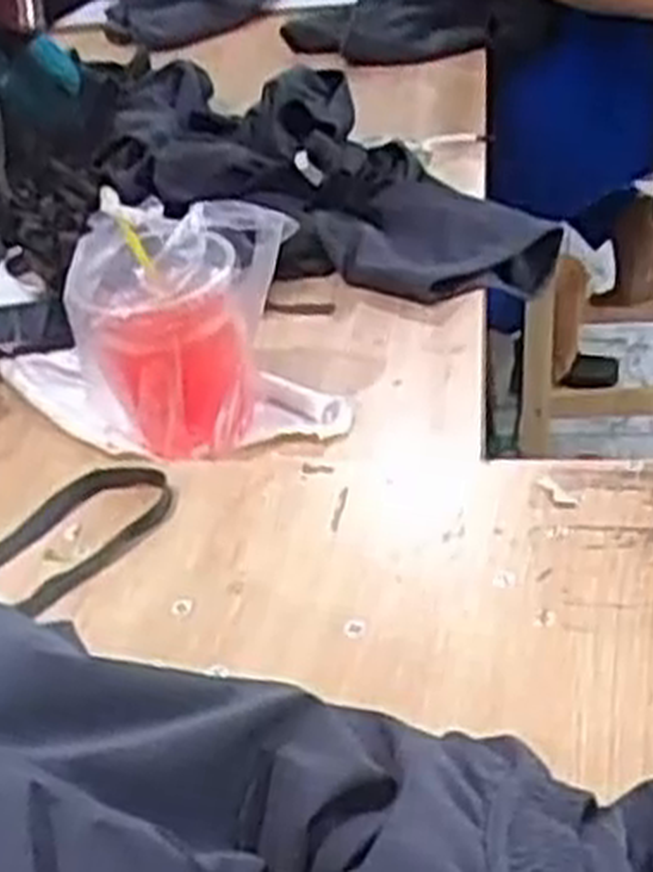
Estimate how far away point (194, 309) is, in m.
0.863
